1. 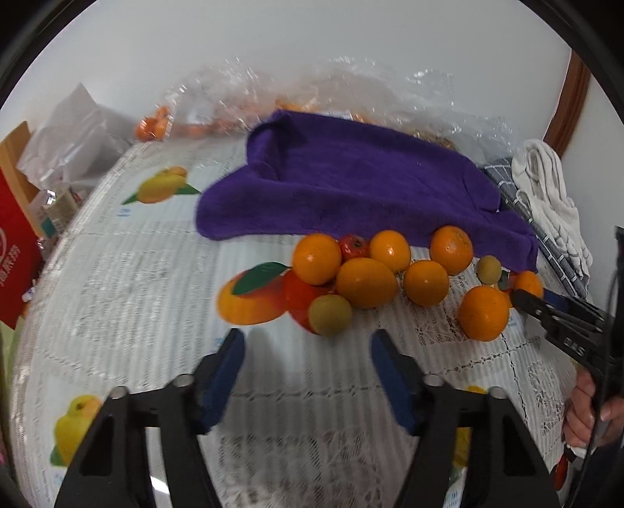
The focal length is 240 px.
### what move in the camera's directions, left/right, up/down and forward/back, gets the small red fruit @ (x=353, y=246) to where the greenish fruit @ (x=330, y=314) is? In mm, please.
left 18 mm; down 41 mm; back 31 mm

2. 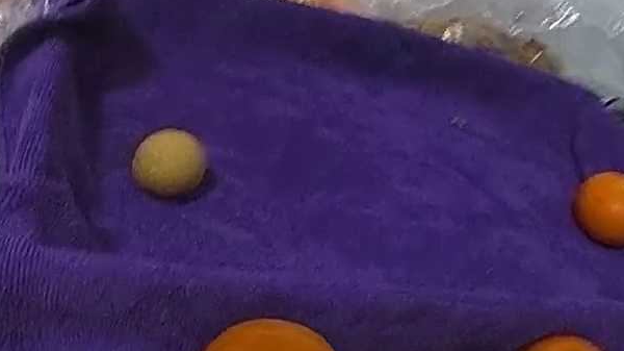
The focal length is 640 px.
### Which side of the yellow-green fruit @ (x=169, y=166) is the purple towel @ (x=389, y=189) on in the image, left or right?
right

